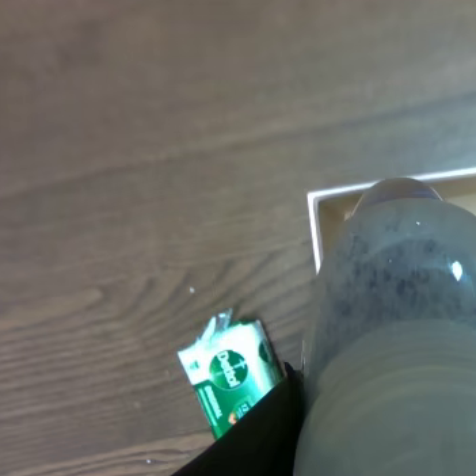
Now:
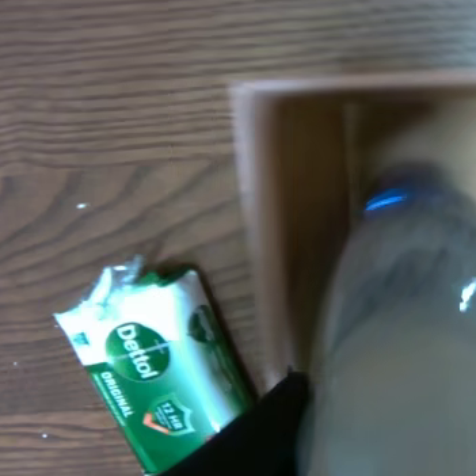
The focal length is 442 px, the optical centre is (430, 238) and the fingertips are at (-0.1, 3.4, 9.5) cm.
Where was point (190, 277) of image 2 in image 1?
[257, 323]
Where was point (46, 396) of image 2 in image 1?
[154, 428]
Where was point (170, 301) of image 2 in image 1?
[249, 334]
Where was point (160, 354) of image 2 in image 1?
[242, 369]
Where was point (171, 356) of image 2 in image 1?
[248, 370]
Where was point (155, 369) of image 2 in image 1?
[238, 380]
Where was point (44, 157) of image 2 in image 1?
[172, 264]
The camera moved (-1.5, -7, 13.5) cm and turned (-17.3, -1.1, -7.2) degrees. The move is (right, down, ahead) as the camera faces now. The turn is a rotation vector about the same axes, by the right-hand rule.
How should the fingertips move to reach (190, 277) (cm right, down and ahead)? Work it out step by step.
Same point in image 1: (257, 323)
Lens distortion: small
With the camera's turn undone = (257, 323) rotated by (17.3, 1.1, 7.2) degrees = (267, 167)
Parallax in y = 167 - 277 = -110 px
Pixels from centre = 167 - 238 = -71 px
Depth = (focal length * move down - pixels from centre * move ahead) / parallax = (442 * (-7) - (-71) * 13.5) / (-110) = (-3094 - (-958.5)) / (-110) = -2135.5 / (-110) = 19.4 cm
Right of the camera = (x - centre x) * depth / focal length = (190 - 430) * 19.4 / 442 = -10.5 cm
Down from the camera = (y - centre y) * depth / focal length = (277 - 238) * 19.4 / 442 = 1.7 cm
Offset = (right, down, depth) - fingertips = (-10.5, 1.7, 19.4) - (-0.1, 3.4, 9.5) = (-10.4, -1.7, 9.9) cm
Would closing now pinch that exact spot? no
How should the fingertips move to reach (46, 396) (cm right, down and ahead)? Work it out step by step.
Same point in image 1: (154, 428)
Lens distortion: small
With the camera's turn undone = (154, 428) rotated by (17.3, 1.1, 7.2) degrees = (171, 251)
Parallax in y = 251 - 396 = -145 px
Pixels from centre = 251 - 238 = 13 px
Depth = (focal length * move down - pixels from centre * move ahead) / parallax = (442 * (-7) - 13 * 13.5) / (-145) = (-3094 - 175.5) / (-145) = -3269.5 / (-145) = 22.5 cm
Right of the camera: about -19.8 cm
Down from the camera: about 8.2 cm
Offset = (right, down, depth) - fingertips = (-19.8, 8.2, 22.5) - (-0.1, 3.4, 9.5) = (-19.7, 4.8, 13.0) cm
Would closing now pinch that exact spot? no
